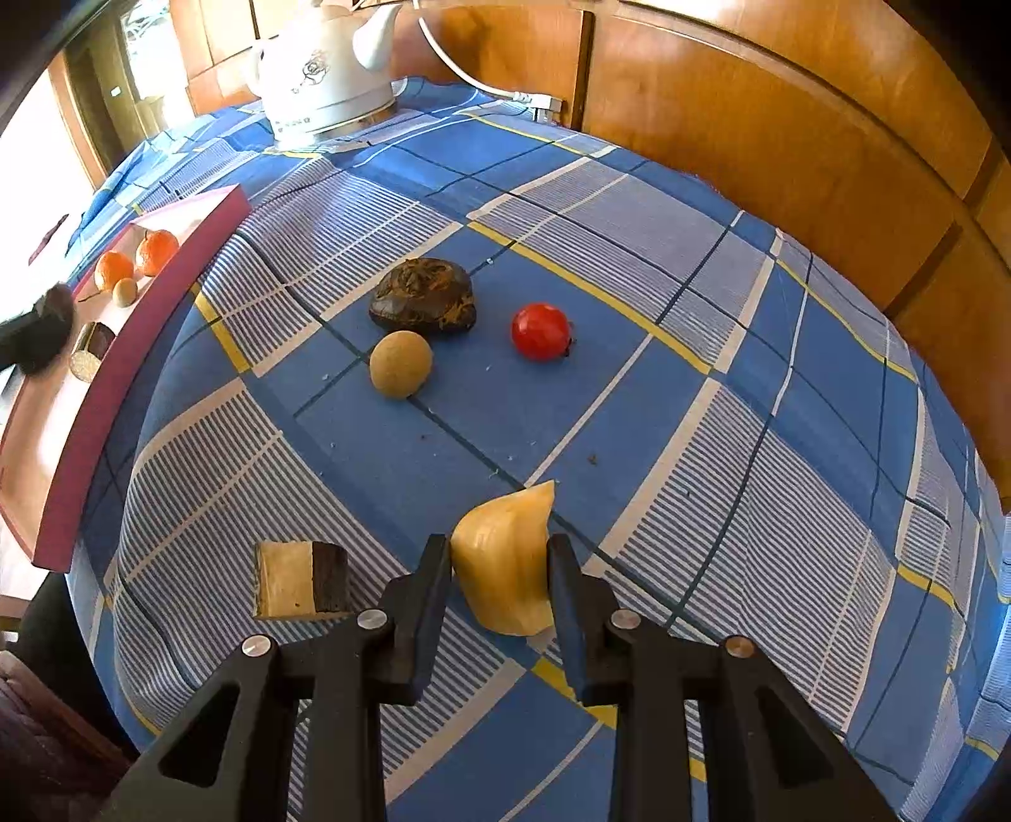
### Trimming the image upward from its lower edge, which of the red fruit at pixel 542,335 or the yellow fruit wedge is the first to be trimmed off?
The yellow fruit wedge.

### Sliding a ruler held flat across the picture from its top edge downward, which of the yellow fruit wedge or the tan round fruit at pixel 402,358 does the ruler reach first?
The tan round fruit.

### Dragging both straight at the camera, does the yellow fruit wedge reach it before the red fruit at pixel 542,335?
Yes.

